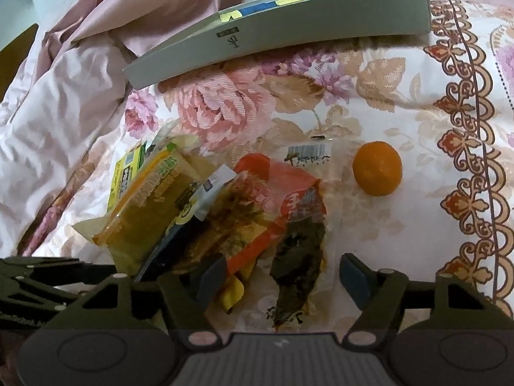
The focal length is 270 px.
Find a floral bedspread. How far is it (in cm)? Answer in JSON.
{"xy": [481, 123], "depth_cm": 16.5}
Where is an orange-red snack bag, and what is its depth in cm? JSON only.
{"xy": [265, 203], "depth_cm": 17.6}
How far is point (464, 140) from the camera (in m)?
0.164
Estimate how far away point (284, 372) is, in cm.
4.5
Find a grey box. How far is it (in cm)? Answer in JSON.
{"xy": [287, 31], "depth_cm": 18.7}
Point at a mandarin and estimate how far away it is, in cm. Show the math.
Pixel: (377, 168)
Edge pixels: (372, 142), (383, 196)
Size in pixels = sqrt((383 - 372)**2 + (196 - 142)**2) = 55 px
Physical size ~ 3.7 cm
Depth = focal length * physical size / size in pixels = 270 * 3.7 / 55 = 18.2 cm
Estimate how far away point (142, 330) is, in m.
0.053
